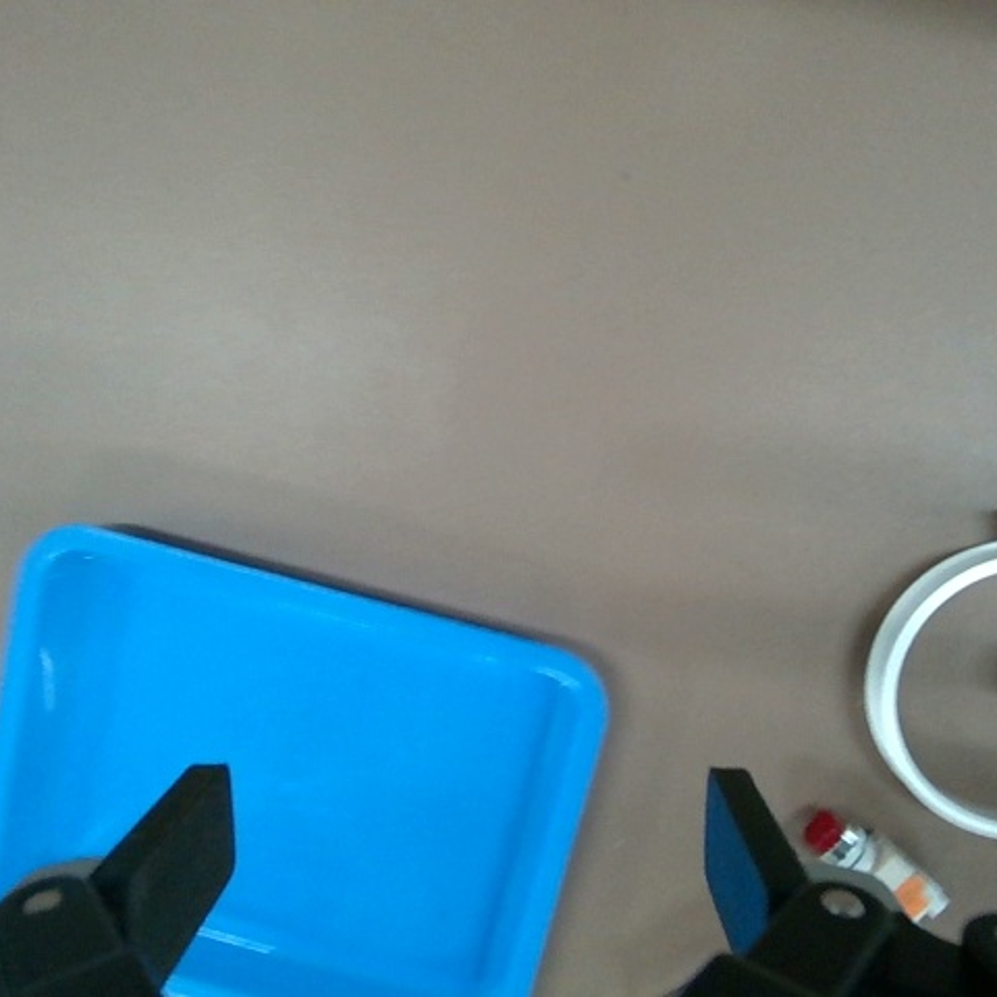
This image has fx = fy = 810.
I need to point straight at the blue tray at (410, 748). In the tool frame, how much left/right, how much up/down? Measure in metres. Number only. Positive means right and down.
(-0.054, 0.106)

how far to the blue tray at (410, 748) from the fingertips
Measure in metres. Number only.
0.322

